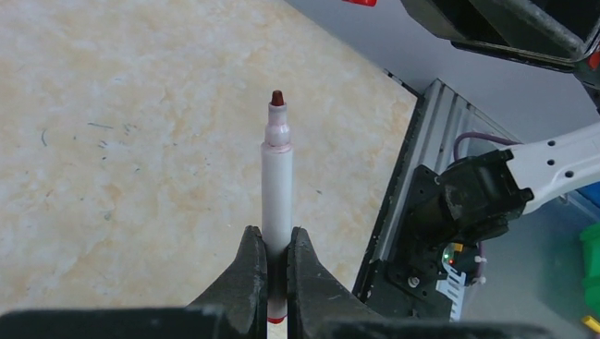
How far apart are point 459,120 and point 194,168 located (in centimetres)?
48.2

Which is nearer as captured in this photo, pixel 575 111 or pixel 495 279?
pixel 495 279

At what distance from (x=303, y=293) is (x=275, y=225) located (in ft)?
0.109

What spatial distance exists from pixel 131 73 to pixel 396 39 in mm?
449

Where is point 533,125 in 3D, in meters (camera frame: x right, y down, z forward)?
(0.409, -0.077, 0.721)

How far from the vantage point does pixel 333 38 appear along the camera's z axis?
26.13 inches

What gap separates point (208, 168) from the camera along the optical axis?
0.447 metres

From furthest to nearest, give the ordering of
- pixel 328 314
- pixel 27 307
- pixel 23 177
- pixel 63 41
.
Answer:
pixel 63 41
pixel 23 177
pixel 27 307
pixel 328 314

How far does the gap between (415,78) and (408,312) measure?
44.0cm

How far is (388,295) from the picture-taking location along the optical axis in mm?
470

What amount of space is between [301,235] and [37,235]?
30.8cm

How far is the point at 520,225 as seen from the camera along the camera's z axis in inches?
25.29

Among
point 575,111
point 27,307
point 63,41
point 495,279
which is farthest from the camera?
point 575,111

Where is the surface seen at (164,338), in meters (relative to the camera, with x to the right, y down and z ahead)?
(-0.012, 0.015, 0.033)

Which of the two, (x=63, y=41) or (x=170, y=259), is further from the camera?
(x=63, y=41)

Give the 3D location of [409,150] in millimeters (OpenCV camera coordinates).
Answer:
(165, -29, 620)

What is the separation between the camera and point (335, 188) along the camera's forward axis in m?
0.516

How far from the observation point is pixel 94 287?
0.340 meters

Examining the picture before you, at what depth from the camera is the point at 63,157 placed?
0.380m

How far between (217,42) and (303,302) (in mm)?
514

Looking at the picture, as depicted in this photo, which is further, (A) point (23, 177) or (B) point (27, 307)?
(A) point (23, 177)

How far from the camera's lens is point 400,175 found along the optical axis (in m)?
0.582

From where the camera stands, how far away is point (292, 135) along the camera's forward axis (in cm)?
52.5
